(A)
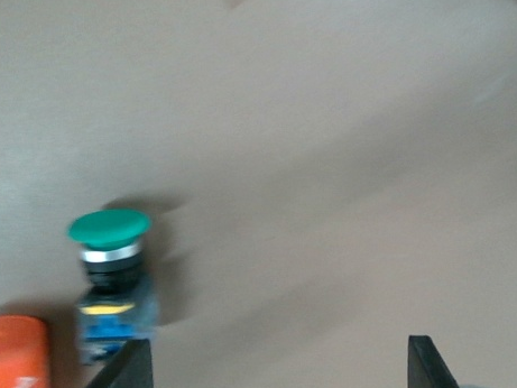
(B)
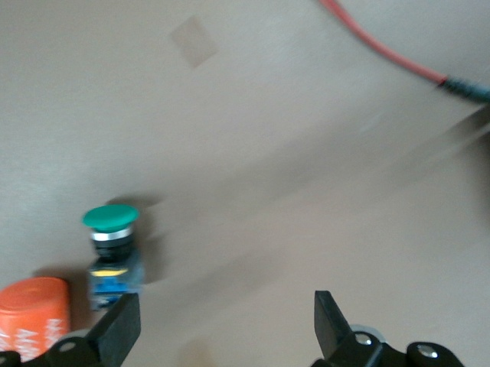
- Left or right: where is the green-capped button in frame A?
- left
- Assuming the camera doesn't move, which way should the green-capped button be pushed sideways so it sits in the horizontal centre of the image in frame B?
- right
